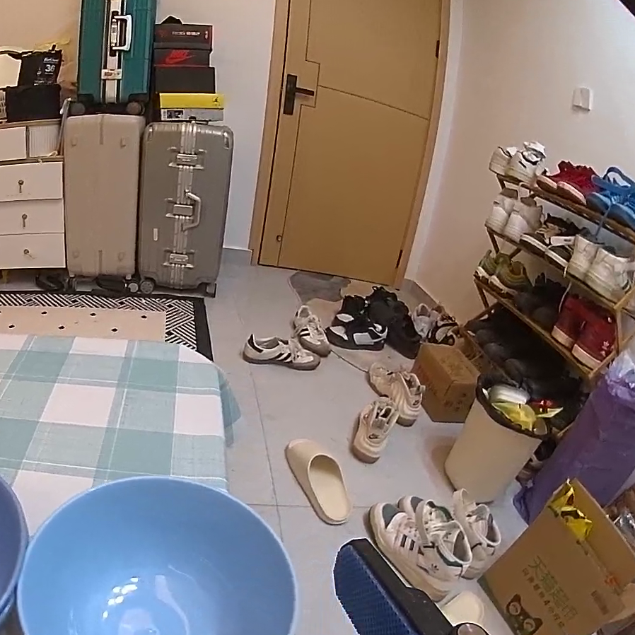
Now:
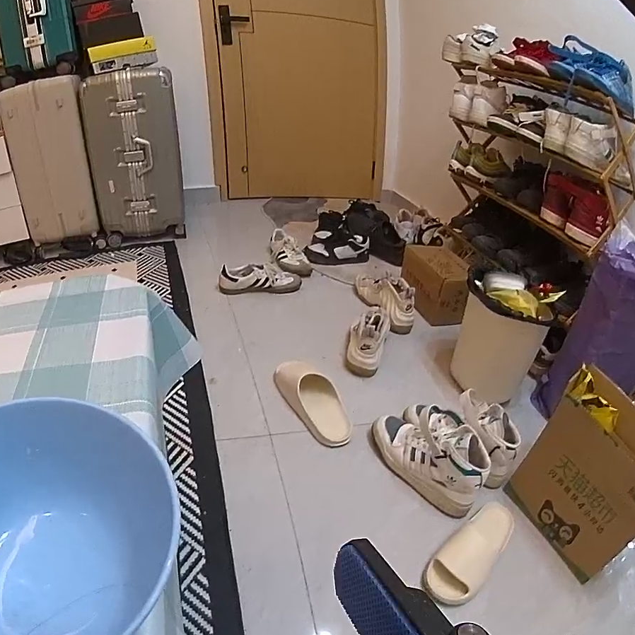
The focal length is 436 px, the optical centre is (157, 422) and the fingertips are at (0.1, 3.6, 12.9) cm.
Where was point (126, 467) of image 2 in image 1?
[243, 547]
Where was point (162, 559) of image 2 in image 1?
[284, 623]
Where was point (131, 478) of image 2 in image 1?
[250, 556]
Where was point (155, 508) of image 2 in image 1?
[270, 582]
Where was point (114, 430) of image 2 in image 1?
[238, 517]
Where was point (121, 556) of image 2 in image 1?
[229, 614]
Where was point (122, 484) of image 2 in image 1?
[240, 559]
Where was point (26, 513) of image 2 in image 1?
[150, 568]
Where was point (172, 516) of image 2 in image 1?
[292, 593]
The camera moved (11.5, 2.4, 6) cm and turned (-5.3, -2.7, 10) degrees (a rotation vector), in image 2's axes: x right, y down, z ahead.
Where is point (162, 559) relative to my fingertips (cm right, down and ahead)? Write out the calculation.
In image 1: (284, 623)
Lens distortion: too large to triangulate
Depth ≈ 20.7 cm
Right of the camera ≈ 0.2 cm
Down from the camera ≈ 6.7 cm
Offset = (right, down, depth) - fingertips = (0.2, 6.7, 20.7) - (0.1, 3.6, 12.9) = (0.1, 3.1, 7.8) cm
Between the fingers? no
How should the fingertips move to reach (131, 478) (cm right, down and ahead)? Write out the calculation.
In image 1: (250, 556)
Lens distortion: small
Without the rotation = (250, 556) rotated by (5.3, 2.7, -10) degrees = (288, 495)
Parallax in x = 288 - 131 = 157 px
Pixels from centre = 288 - 157 = 131 px
Depth = (focal length · move right - pixels from centre · move ahead) / parallax = (436 · 11.5 - 131 · 6) / 157 = (5014 - 786) / 157 = 4228 / 157 = 26.9 cm
Right of the camera = (x - centre x) · depth / focal length = (131 - 157) · 26.9 / 436 = -1.6 cm
Down from the camera = (y - centre y) · depth / focal length = (478 - 422) · 26.9 / 436 = 3.5 cm
Offset = (right, down, depth) - fingertips = (-1.6, 3.5, 26.9) - (0.1, 3.6, 12.9) = (-1.7, -0.1, 14.0) cm
Between the fingers? no
